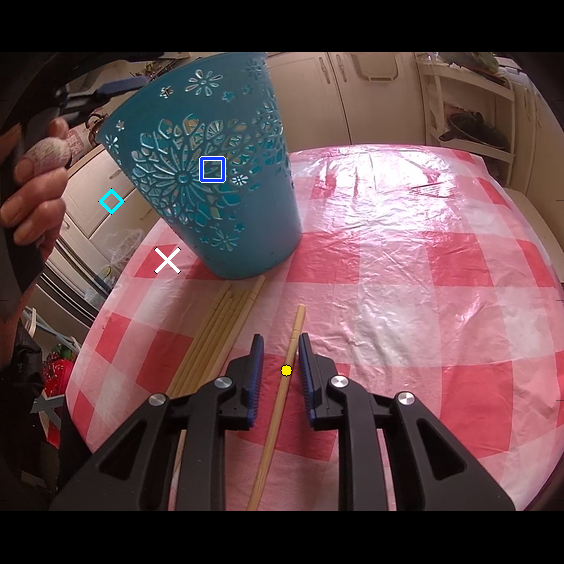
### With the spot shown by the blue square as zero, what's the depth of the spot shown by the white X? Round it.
~14 cm

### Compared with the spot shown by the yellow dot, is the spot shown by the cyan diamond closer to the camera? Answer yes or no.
no

